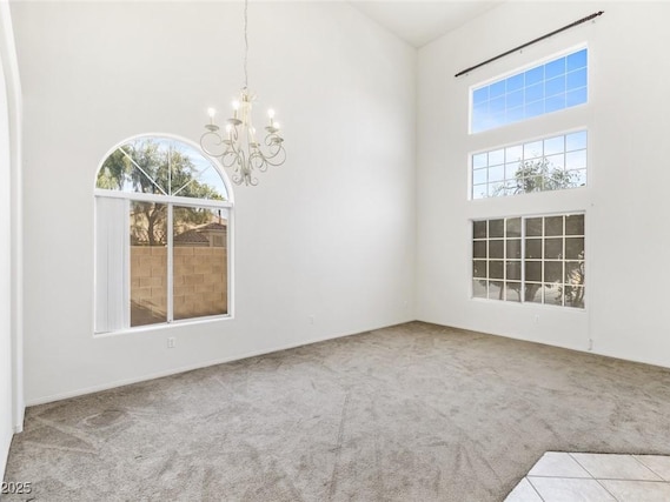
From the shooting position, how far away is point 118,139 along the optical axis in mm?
3791

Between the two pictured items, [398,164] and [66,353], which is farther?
[398,164]

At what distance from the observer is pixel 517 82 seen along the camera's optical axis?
5.88 m

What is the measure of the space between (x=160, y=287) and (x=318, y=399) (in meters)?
2.30

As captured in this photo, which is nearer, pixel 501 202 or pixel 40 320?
pixel 40 320

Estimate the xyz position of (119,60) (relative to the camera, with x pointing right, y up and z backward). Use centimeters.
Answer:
(-228, 202, -378)

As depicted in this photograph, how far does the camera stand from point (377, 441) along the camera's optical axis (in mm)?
2646

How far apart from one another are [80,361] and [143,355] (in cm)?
56

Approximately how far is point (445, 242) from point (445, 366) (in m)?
2.89

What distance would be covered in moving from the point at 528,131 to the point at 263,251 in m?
4.61

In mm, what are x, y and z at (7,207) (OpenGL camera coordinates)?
(-2329, 310, -2556)

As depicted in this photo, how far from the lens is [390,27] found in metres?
6.60

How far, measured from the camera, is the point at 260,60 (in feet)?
16.0

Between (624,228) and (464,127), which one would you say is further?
(464,127)

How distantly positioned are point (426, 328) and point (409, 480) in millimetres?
4376

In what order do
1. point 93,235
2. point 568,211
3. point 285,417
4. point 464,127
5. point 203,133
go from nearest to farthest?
point 285,417 < point 93,235 < point 203,133 < point 568,211 < point 464,127

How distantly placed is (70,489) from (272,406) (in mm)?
1515

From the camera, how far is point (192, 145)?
14.2 ft

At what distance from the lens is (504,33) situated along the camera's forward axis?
5907mm

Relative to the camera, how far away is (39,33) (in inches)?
132

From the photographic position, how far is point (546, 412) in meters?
3.11

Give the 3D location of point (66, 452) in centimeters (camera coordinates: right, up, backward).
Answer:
(-191, -144, -255)

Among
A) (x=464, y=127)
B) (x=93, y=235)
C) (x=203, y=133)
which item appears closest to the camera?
(x=93, y=235)
